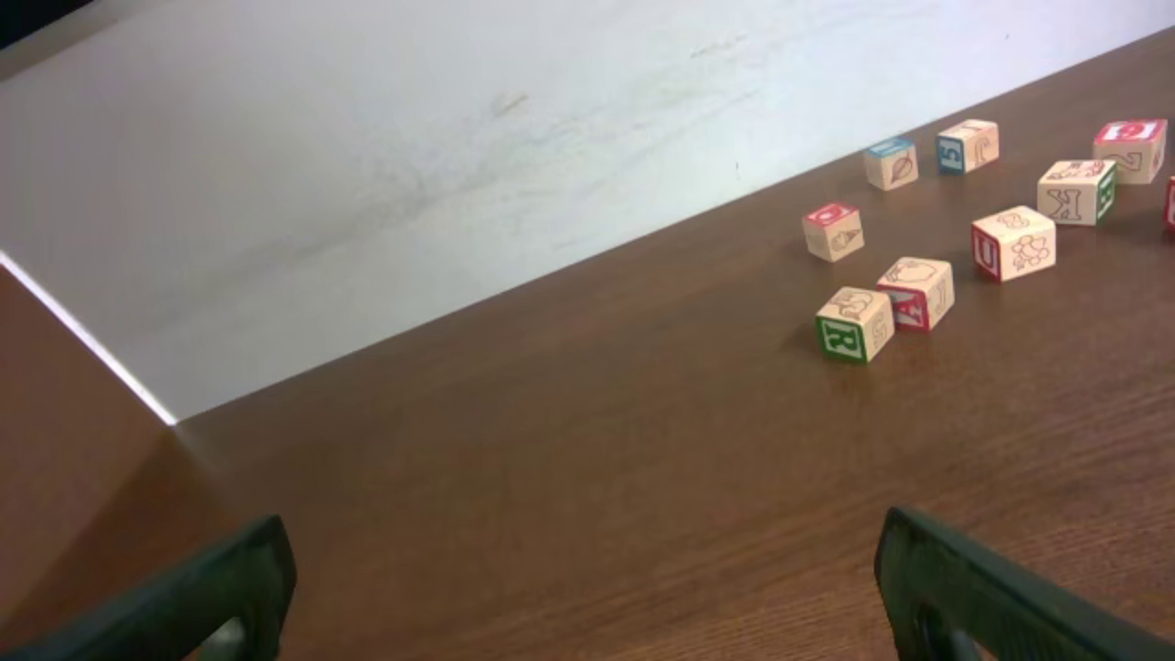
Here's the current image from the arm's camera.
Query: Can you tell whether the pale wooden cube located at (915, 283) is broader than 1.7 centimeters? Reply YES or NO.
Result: YES
